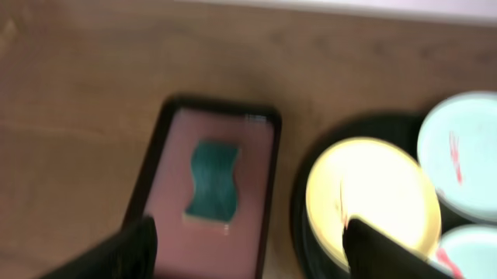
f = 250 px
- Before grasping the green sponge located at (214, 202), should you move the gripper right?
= No
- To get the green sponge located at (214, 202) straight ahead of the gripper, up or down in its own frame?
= down
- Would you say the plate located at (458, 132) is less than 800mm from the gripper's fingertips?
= Yes
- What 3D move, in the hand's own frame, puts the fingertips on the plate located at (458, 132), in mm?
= right: 321, down: 86 and forward: 281
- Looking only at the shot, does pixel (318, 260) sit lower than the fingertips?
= Yes
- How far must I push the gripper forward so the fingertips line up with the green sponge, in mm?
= 199
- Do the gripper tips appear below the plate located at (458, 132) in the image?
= Yes
